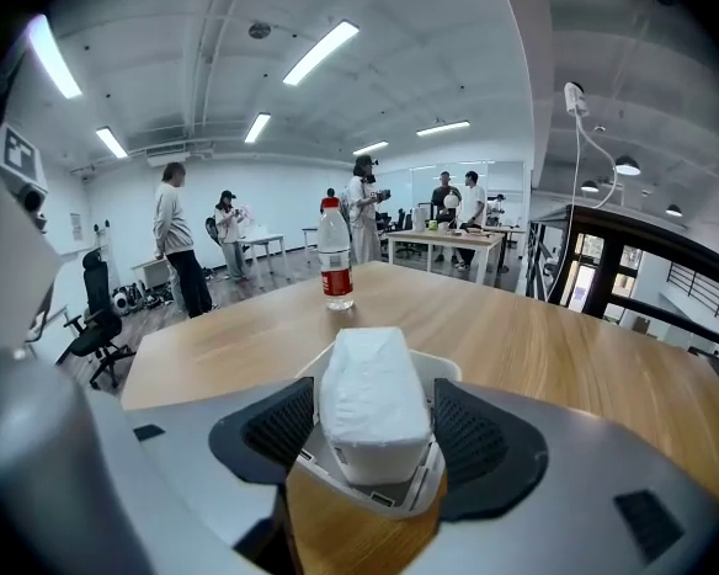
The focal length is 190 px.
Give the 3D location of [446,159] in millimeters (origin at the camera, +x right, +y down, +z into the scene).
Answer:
(2206, -3351, 4029)

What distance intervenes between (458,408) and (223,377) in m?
0.29

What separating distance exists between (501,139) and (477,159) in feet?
2.56

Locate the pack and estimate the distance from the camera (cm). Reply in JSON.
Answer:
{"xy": [371, 402], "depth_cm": 8.7}

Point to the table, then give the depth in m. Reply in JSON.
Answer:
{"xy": [382, 301], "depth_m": 0.421}

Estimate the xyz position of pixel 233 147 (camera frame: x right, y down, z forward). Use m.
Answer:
(-3.142, -3.468, 3.521)

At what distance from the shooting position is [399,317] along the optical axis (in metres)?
0.35

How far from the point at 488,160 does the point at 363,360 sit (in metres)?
5.45

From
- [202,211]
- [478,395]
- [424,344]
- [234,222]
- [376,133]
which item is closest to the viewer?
[478,395]

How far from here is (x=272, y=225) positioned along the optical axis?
4.62m

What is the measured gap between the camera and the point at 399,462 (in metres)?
0.07

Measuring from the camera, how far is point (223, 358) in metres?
0.26

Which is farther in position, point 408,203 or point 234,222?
point 408,203

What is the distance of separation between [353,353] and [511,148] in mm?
5524

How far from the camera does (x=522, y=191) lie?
10.548 feet

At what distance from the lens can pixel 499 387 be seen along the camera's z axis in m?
0.18

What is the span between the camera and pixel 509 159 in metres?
3.08

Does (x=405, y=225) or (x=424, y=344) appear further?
(x=405, y=225)

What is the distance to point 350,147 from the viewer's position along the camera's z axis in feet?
16.86
